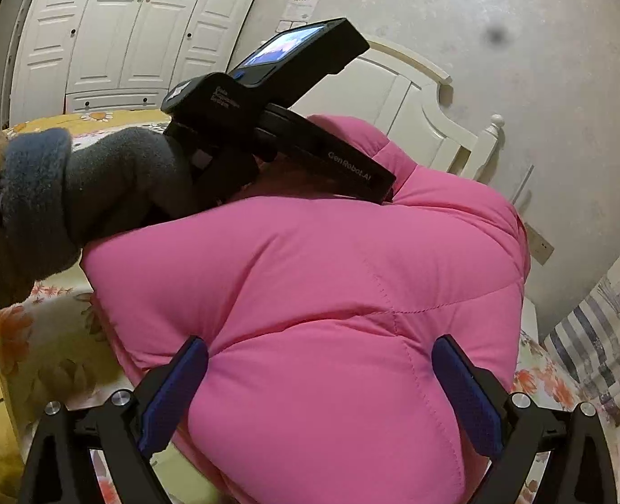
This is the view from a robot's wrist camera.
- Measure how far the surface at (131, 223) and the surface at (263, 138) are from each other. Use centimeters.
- 8.7cm.
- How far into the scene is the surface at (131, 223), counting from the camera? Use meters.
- 0.131m.
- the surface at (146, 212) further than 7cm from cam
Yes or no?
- Yes.
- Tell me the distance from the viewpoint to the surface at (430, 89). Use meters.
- 0.960m.
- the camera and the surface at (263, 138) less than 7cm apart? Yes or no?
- No.
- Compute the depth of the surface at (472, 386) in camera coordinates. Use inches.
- 3.0in.
